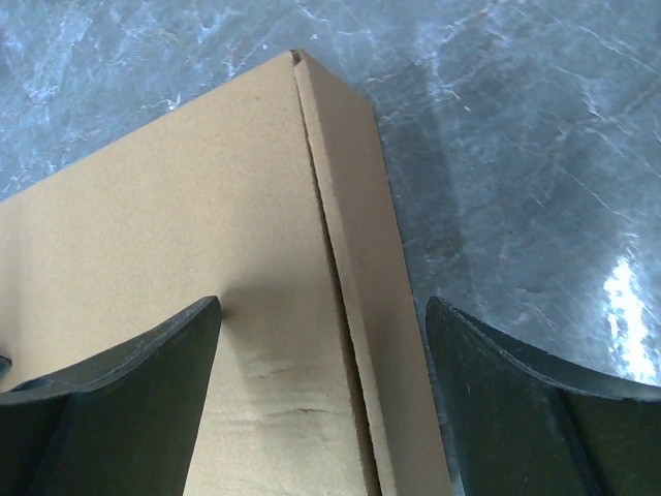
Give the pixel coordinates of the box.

186,238

